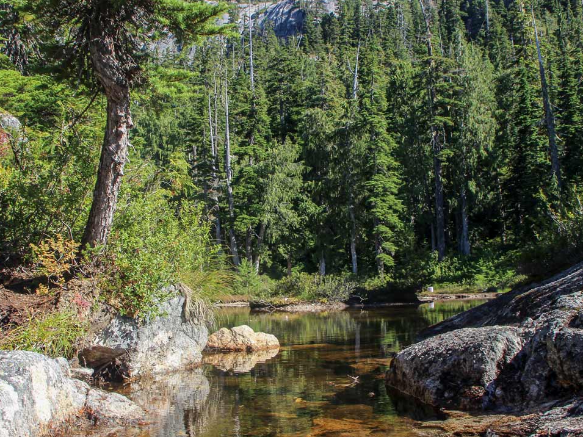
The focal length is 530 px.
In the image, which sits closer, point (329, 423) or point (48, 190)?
point (329, 423)

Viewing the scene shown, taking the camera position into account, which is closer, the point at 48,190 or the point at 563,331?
the point at 563,331

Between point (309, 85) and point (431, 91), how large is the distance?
1913cm

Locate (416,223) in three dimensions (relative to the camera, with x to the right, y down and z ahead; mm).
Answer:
(10941, 459, 46239)

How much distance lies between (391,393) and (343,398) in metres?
0.81

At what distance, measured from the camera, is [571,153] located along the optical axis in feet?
129

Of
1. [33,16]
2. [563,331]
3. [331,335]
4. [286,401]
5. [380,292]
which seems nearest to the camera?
[563,331]

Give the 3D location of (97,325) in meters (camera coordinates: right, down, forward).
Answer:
(-3.74, 2.08, 10.53)

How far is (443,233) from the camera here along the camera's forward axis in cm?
3870

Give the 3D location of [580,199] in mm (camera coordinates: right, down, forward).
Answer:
(8775, -584, 15713)

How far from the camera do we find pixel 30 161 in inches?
493

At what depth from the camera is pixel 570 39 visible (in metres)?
69.7

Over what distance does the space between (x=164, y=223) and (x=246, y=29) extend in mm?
73012

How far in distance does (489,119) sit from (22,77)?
31.6m

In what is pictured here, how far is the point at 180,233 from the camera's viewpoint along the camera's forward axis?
13279 millimetres

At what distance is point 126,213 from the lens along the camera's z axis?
12.6 meters

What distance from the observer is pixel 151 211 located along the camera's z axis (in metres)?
13.2

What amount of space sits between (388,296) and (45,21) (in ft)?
86.7

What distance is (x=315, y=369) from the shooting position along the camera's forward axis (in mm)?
11673

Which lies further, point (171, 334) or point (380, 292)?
point (380, 292)

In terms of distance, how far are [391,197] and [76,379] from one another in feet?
108

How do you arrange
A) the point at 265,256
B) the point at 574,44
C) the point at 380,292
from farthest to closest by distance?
1. the point at 574,44
2. the point at 265,256
3. the point at 380,292

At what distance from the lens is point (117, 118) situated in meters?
11.4
